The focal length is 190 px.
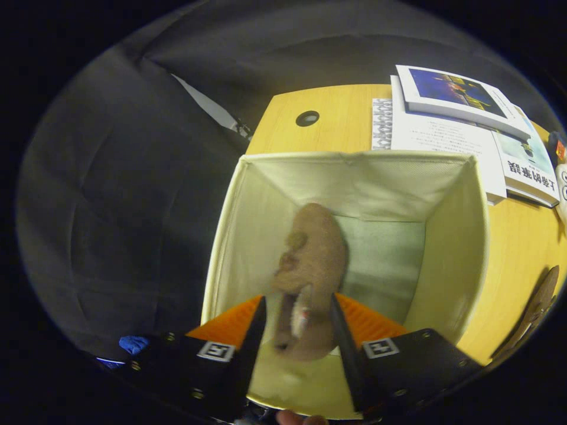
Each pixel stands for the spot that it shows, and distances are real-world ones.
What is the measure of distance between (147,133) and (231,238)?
0.622 meters

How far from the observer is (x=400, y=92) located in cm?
21.7

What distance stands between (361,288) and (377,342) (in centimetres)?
19.0

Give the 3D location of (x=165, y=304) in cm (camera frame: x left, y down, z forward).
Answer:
(49.1, 41.3, 59.2)

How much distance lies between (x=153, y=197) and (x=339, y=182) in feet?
2.105

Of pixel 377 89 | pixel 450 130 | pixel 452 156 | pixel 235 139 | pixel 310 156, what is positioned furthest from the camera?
pixel 235 139

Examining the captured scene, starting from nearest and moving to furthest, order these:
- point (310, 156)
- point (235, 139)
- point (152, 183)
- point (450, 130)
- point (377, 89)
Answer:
point (310, 156) < point (450, 130) < point (377, 89) < point (152, 183) < point (235, 139)

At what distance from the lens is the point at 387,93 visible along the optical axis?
1.056 ft

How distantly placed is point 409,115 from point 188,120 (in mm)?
707

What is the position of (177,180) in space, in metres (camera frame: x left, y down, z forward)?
(0.393, -0.138, 0.633)

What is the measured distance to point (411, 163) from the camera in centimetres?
10.9

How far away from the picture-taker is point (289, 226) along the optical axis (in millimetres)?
244

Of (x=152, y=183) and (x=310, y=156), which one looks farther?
(x=152, y=183)

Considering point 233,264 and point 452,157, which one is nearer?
point 452,157

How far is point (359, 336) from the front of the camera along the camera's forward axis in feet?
0.238

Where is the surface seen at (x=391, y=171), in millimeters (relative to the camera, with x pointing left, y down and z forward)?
(-82, -37, 128)

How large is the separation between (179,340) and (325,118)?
0.461 metres

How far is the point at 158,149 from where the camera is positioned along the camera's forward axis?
53.6 cm

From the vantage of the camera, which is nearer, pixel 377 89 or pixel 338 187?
pixel 338 187

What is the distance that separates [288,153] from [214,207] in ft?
2.340

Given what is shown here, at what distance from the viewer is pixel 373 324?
0.082m

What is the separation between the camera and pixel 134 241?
511 millimetres

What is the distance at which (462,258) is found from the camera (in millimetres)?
86
